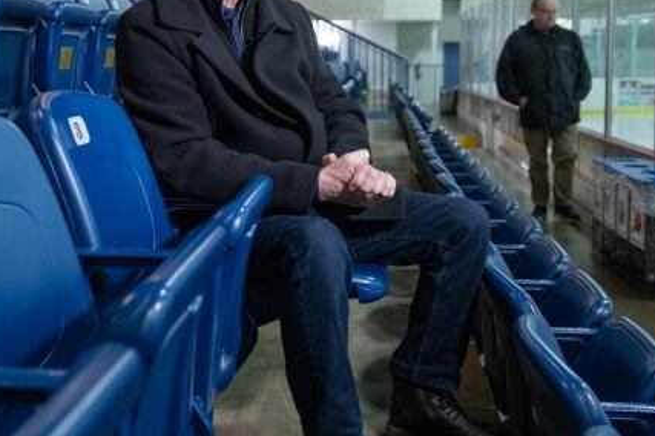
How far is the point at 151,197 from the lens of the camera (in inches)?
61.5

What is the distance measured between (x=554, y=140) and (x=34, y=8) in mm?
3395

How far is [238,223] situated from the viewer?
3.51 feet

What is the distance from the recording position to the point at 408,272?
3.42 metres

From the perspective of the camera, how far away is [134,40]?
1642mm

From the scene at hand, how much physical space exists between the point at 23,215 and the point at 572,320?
3.66 ft

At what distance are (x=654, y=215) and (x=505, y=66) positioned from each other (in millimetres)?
1986

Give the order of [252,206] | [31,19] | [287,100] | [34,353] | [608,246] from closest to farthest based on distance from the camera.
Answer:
[34,353], [252,206], [287,100], [31,19], [608,246]

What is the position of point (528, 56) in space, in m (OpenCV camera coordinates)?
(1.21, -0.98, 5.25)

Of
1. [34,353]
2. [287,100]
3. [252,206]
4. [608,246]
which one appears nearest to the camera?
[34,353]

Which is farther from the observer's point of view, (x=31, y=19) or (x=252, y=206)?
(x=31, y=19)

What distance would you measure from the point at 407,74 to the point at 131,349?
505 inches

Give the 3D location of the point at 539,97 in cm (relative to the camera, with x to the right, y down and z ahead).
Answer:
(127, -73, 525)

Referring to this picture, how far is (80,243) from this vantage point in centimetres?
128

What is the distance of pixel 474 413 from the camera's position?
81.0 inches

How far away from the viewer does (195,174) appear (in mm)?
1589

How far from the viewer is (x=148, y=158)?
1.62 meters

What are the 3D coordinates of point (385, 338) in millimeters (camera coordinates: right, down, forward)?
(169, 347, 2569)

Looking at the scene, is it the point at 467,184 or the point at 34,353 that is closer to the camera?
the point at 34,353

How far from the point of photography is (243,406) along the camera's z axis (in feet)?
6.68

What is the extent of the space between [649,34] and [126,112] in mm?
4113

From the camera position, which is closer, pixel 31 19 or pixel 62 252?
pixel 62 252

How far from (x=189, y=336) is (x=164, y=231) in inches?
29.7
